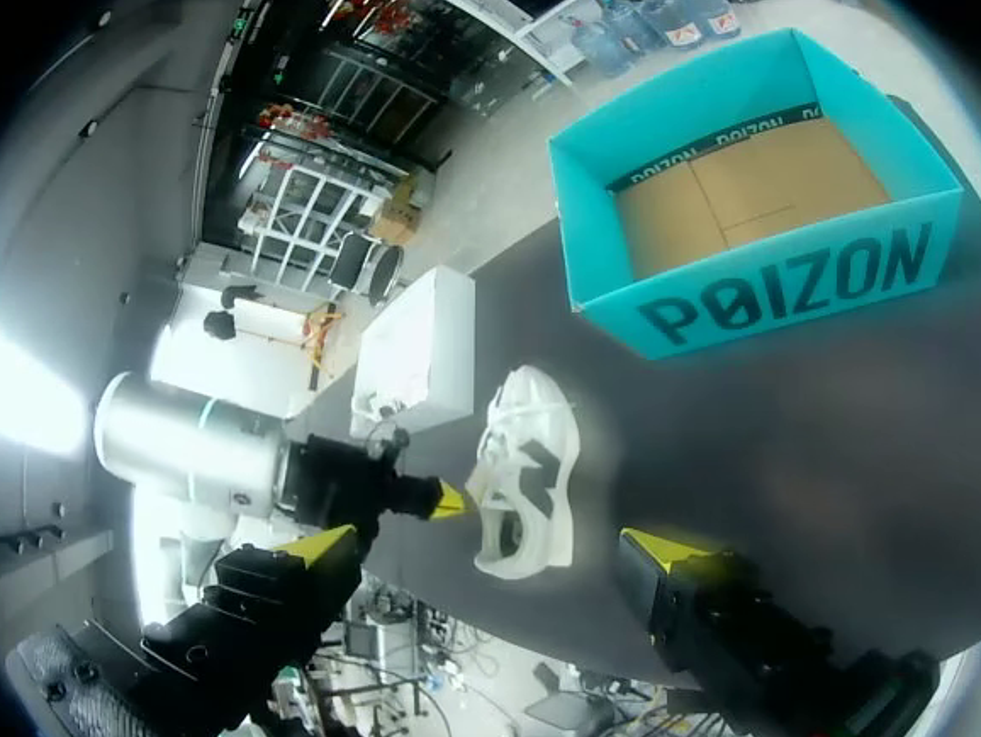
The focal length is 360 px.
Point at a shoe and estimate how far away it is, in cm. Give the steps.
Position in the image: (528, 450)
Opposite edges: (473, 469), (570, 476)
Size in pixels = √((570 - 473)² + (476 - 469)²) = 97 px
Actual size ≈ 12.3 cm
Distance = focal length · actual size / size in pixels = 360 · 12.3 / 97 = 45.6 cm
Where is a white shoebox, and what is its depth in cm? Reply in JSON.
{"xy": [414, 365], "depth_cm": 80.5}
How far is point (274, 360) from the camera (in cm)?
425.1
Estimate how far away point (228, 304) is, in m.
3.758
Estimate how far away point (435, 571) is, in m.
0.657
